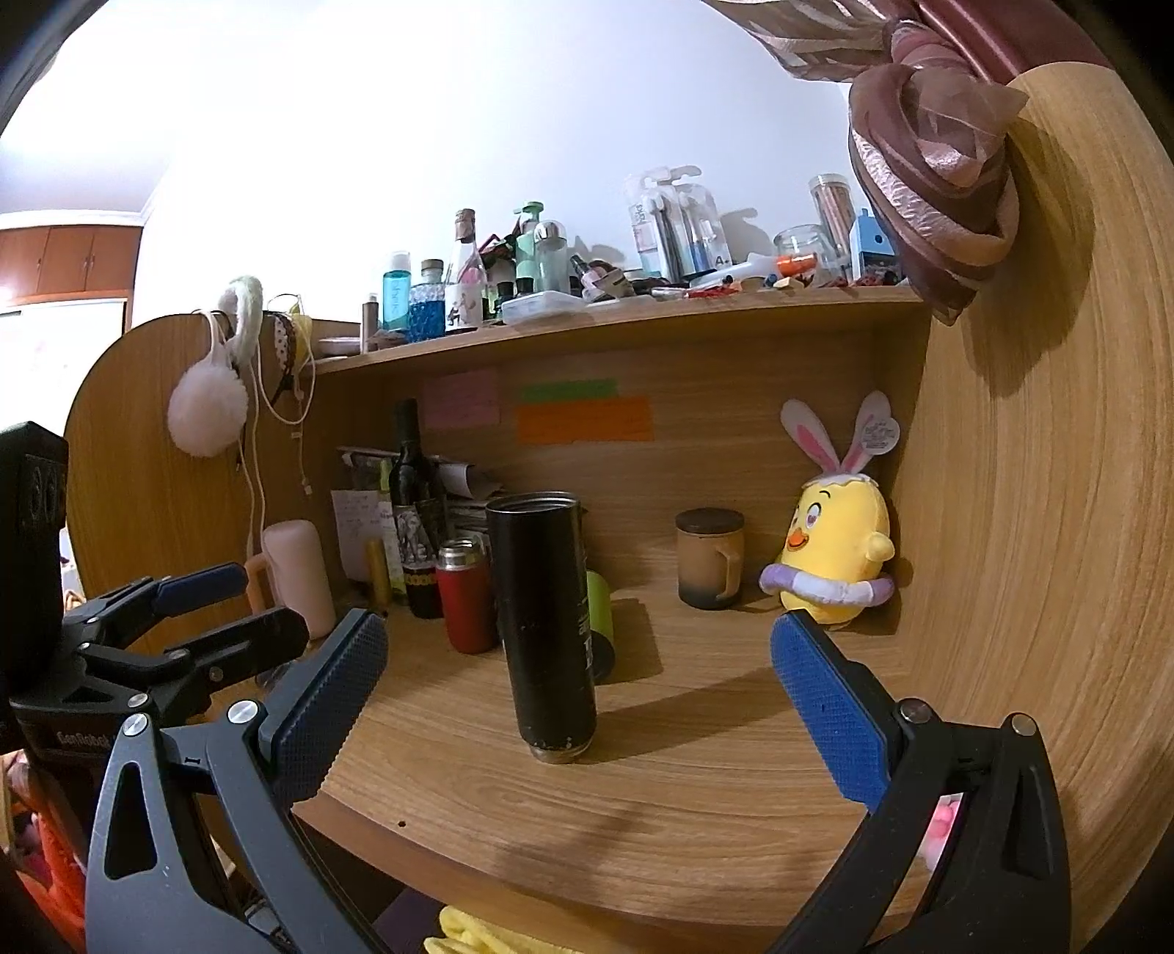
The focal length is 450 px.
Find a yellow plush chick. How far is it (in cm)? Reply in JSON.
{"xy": [825, 571], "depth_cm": 42.3}
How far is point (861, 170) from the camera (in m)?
0.167
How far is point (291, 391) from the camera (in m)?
0.545
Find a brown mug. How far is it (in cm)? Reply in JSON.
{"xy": [711, 544], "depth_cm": 53.1}
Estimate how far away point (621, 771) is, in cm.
29.7
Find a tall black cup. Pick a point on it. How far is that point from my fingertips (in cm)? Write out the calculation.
Where the fingertips would meet: at (582, 610), depth ≈ 12.9 cm
Tall black cup: at (536, 538), depth ≈ 27.5 cm
Forward = object depth - fingertip depth = 27.5 - 12.9 = 14.6 cm
Right of the fingertips ≈ -2.7 cm
Down from the fingertips ≈ -0.5 cm
Distance = √(forward² + right² + down²) = √(14.6² + (-2.7)² + (-0.5)²) = 14.9 cm
